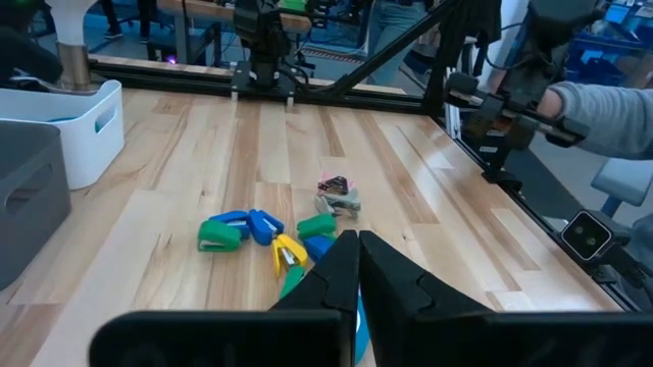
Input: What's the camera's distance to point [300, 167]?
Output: about 17.9 inches
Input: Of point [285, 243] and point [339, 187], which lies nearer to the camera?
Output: point [285, 243]
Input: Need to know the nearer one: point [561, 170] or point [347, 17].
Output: point [347, 17]
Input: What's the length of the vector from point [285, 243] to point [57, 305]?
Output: about 6.9 inches
